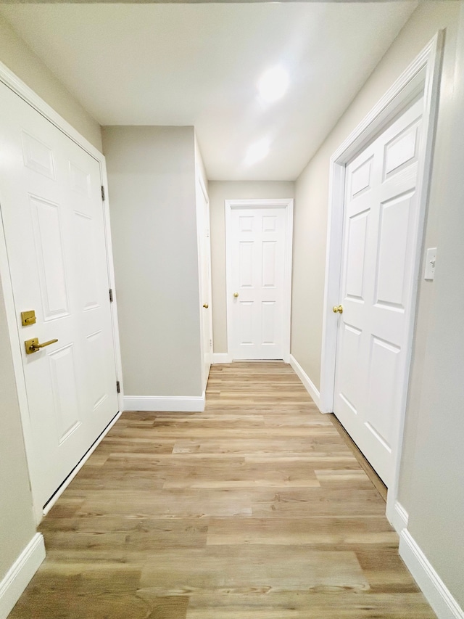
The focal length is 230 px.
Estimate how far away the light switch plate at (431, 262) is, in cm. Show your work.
Opposite edges: (431, 247), (428, 281)
True size ≈ 13.3 cm
Size in the image = √((431 − 428)² + (281 − 247)²) = 34 px
Distance from the camera = focal length × true size / size in the image = 230 × 13.3 / 34 = 90.0 cm
